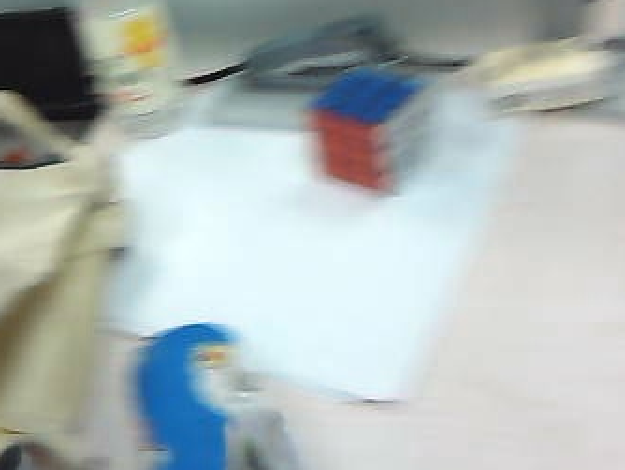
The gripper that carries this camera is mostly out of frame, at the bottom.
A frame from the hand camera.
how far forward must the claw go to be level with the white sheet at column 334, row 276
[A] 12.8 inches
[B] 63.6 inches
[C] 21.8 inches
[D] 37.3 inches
A
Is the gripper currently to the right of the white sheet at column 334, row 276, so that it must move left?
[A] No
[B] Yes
A
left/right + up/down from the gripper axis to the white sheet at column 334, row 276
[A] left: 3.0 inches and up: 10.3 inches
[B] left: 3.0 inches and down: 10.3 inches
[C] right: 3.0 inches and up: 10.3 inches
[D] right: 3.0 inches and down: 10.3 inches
D
